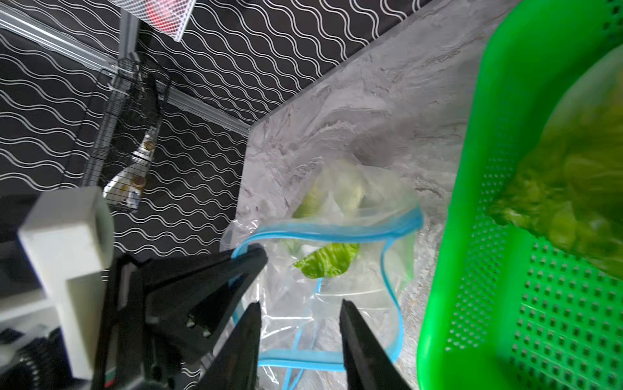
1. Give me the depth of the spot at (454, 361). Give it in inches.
about 7.7 in
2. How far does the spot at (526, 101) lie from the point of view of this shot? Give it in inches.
about 8.6 in
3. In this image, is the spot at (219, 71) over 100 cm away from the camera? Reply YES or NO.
NO
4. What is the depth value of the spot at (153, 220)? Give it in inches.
about 25.9 in
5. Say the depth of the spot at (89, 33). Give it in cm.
about 54.9 cm
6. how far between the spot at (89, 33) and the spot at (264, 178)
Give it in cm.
about 55.1 cm
